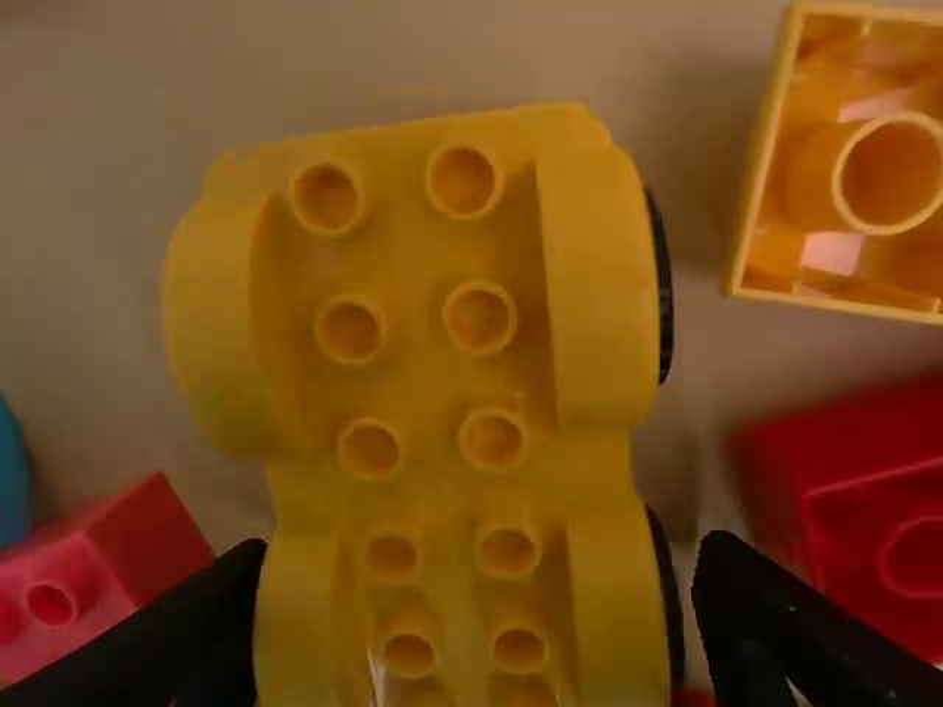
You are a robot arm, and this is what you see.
wrist view, how much up or down to line the jaws with the yellow block at (883, 170) (centimetres)?
6.3 centimetres up
I'm aiming for the yellow block at (883, 170): left or right from here?
right
Camera distance of the yellow block at (883, 170) (centimetres)?
around 6.8 centimetres
